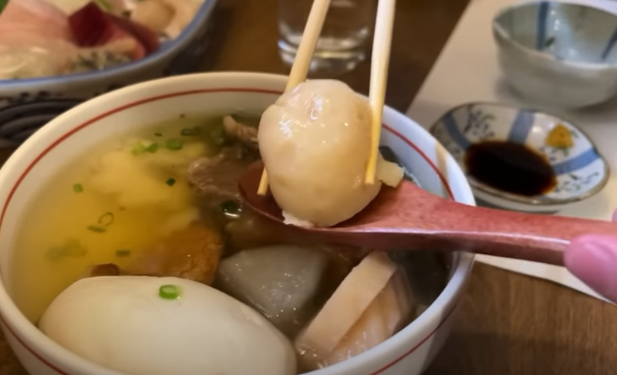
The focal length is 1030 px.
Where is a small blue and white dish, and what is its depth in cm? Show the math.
Pixel: (535, 138)
Opposite edges: (438, 121), (605, 183)
Apparent span = √((605 − 438)² + (183 − 121)²) = 178 px
True span ≈ 7.8 cm
Distance from the camera = focal length × true span ÷ apparent span = 1030 × 7.8 ÷ 178 = 45.1 cm
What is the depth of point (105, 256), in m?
0.359
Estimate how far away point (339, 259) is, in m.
0.349
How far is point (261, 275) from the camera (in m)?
0.344
